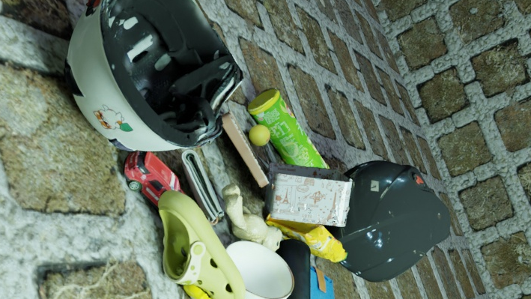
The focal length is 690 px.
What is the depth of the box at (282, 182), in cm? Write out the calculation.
Opposite edges: (221, 119), (350, 192)
Physical size: about 25.2 cm
Apparent size = sqrt((350 - 221)^2 + (192 - 119)^2) = 148 px
Distance = focal length * physical size / apparent size = 690 * 25.2 / 148 = 117.5 cm
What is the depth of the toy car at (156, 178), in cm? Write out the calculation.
Opposite edges: (139, 151), (180, 192)
Physical size: about 7.9 cm
Apparent size = sqrt((180 - 139)^2 + (192 - 151)^2) = 58 px
Distance = focal length * physical size / apparent size = 690 * 7.9 / 58 = 94.0 cm
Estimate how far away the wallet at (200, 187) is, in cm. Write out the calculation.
Opposite edges: (185, 150), (218, 222)
Physical size: about 11.4 cm
Apparent size = sqrt((218 - 185)^2 + (222 - 150)^2) = 79 px
Distance = focal length * physical size / apparent size = 690 * 11.4 / 79 = 99.6 cm
